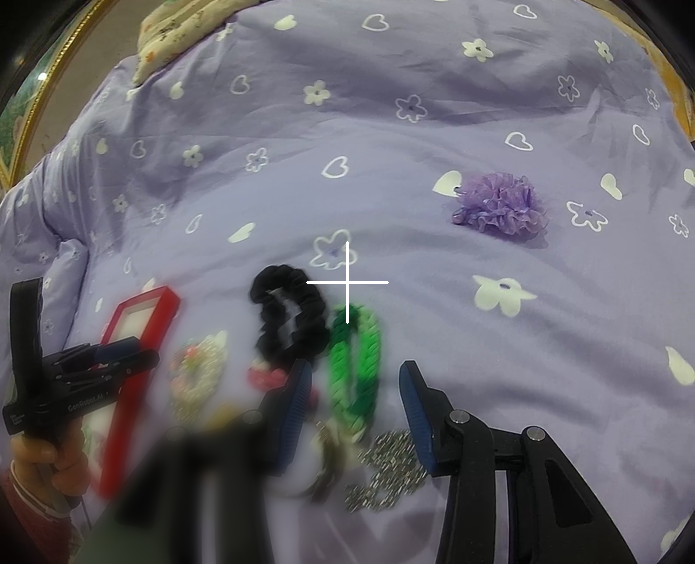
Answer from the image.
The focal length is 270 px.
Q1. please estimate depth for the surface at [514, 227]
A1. 16.9 centimetres

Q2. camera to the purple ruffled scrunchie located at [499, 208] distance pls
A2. 17.5 centimetres

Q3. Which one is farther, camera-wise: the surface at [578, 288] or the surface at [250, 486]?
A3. The surface at [578, 288]

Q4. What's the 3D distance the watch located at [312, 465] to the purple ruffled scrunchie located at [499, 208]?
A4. 22.2 centimetres

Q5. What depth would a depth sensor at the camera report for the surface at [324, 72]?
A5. 28.5 centimetres

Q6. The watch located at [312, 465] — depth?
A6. 14.0 centimetres

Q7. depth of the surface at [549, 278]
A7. 14.4 centimetres

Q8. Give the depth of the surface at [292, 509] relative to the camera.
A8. 12.3 centimetres

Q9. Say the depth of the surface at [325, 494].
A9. 12.5 centimetres

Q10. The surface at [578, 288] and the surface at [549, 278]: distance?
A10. 2.3 centimetres

